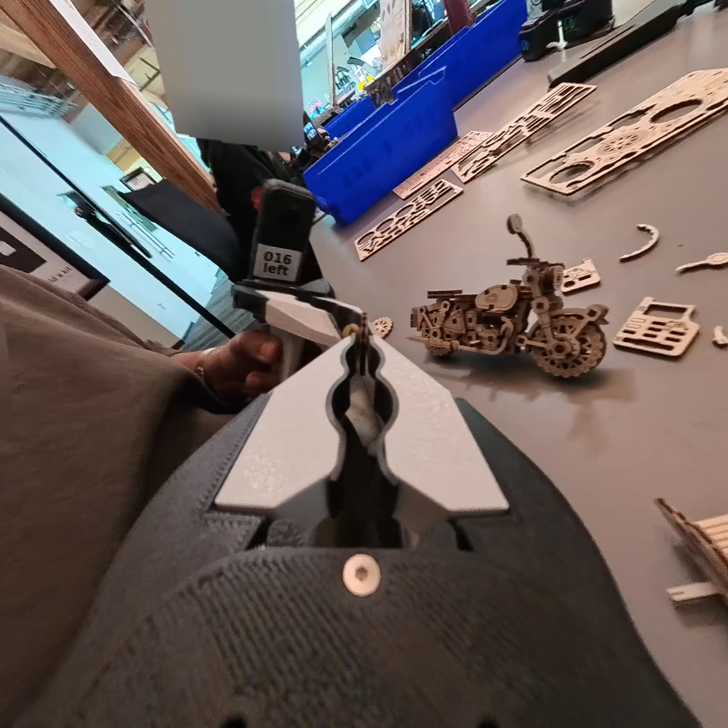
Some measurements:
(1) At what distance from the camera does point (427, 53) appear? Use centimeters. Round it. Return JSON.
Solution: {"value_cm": 288}
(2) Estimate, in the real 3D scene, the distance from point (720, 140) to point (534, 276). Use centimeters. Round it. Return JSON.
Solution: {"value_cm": 21}
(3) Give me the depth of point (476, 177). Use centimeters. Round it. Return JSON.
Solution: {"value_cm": 42}
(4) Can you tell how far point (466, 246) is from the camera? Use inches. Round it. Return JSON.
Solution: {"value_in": 13}
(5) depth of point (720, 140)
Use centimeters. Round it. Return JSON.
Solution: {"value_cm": 22}
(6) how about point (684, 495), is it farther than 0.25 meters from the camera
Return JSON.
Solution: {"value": false}
